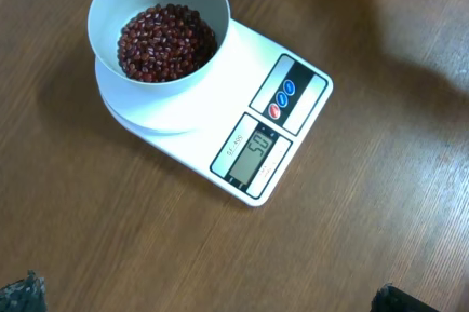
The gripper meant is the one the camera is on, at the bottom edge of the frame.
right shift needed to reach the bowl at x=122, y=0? nope
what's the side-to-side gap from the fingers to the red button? Close to 5.9 cm to the right.
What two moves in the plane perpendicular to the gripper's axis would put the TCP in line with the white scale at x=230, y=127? Move the gripper 1.7 cm to the right and 3.3 cm down.
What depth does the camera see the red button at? Depth: 34.4 cm.
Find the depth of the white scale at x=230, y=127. The camera is 33.7 cm from the white scale.
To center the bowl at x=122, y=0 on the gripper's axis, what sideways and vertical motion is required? The in-plane displacement from the gripper axis to the bowl at x=122, y=0 amounts to 8.3 cm to the left and 7.8 cm up.
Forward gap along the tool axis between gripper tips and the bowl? Close to 28.9 cm.
